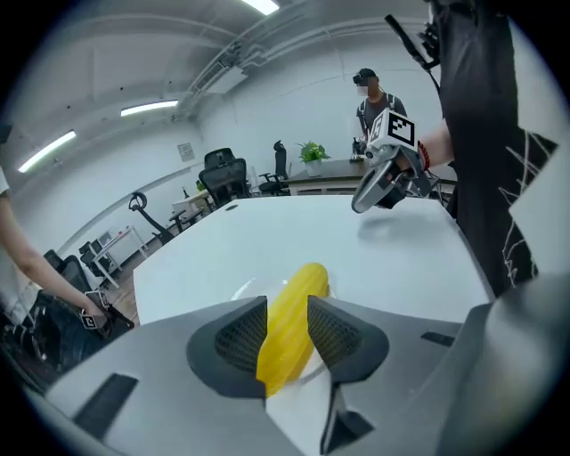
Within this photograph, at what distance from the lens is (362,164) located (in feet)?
2.748

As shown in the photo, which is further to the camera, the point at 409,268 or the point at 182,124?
the point at 182,124

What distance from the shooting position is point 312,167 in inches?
30.88

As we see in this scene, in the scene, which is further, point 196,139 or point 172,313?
point 196,139

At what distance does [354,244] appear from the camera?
23.5 centimetres

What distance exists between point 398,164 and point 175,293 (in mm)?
487

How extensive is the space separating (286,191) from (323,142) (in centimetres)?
120.6

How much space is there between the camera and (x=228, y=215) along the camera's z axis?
0.544 m

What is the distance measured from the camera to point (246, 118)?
2.578 metres

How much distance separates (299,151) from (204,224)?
8.741 feet

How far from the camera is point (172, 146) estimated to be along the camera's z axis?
2.797 m

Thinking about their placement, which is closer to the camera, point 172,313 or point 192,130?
point 172,313

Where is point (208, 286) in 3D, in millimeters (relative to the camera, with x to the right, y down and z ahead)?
(-149, 109, 225)

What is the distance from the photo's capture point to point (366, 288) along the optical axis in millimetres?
157

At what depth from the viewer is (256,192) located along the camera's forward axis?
9.945 ft

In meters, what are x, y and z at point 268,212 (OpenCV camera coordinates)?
(-0.063, -0.058, 0.460)

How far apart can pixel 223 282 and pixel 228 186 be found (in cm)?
142.7
